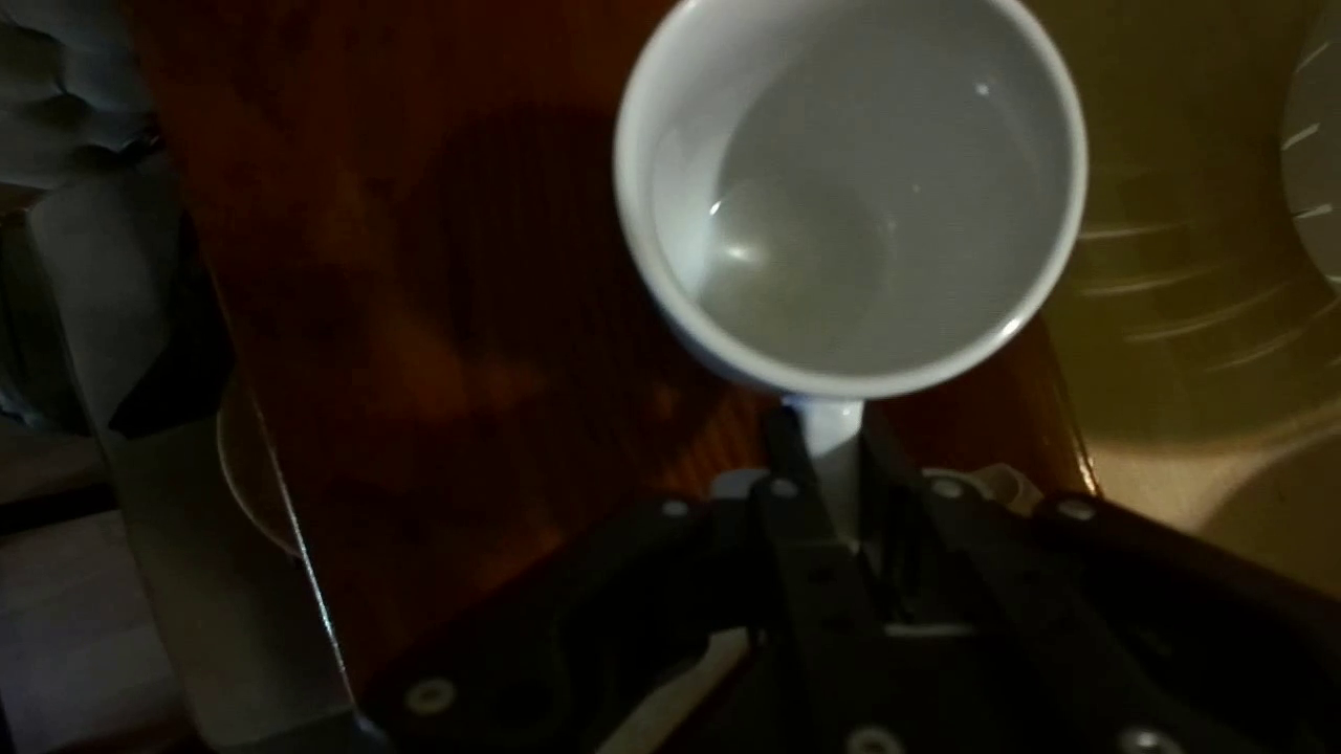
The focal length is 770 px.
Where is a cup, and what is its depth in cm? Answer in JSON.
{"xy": [889, 168], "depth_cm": 17.3}
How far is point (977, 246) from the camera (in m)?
0.16
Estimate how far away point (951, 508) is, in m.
0.12
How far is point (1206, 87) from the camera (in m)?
0.36
